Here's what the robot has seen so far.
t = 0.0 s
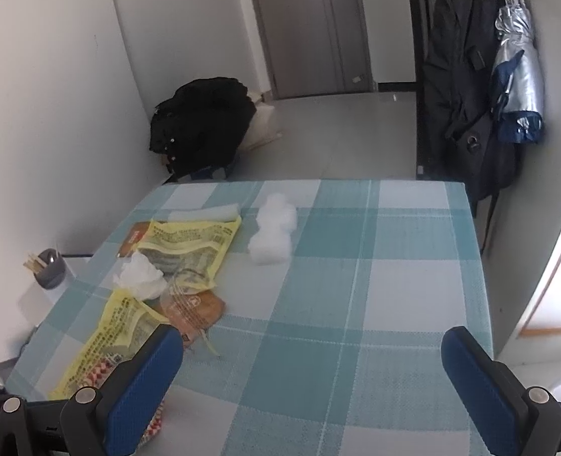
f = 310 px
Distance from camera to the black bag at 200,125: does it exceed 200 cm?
no
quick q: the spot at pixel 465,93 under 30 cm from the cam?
no
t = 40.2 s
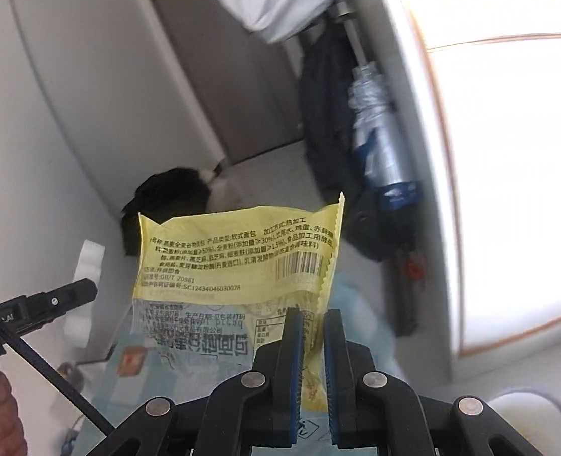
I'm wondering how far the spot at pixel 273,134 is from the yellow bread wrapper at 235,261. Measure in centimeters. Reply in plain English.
It's about 256.7 cm.
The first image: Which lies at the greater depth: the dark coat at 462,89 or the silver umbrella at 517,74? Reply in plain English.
That would be the dark coat.
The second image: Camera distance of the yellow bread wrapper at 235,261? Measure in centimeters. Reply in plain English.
It's 15.5 cm away.
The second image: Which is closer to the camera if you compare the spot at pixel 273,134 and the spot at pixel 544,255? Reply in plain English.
The spot at pixel 544,255 is closer to the camera.
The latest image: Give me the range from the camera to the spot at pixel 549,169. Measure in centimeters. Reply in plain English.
Close to 28.0 cm.
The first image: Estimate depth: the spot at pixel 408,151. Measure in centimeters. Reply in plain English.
Estimated at 130.6 cm.
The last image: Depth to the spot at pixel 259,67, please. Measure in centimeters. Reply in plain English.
It's roughly 226.2 cm from the lens.
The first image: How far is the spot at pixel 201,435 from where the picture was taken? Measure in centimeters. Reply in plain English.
It's 16.8 cm away.
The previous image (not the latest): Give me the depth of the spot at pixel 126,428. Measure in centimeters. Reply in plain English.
Around 6.4 cm.
